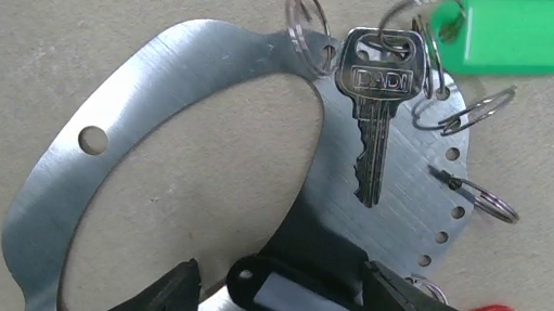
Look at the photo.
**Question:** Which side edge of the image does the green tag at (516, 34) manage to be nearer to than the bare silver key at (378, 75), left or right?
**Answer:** Right.

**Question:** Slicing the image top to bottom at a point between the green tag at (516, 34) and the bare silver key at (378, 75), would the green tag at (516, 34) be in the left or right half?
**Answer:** Right.

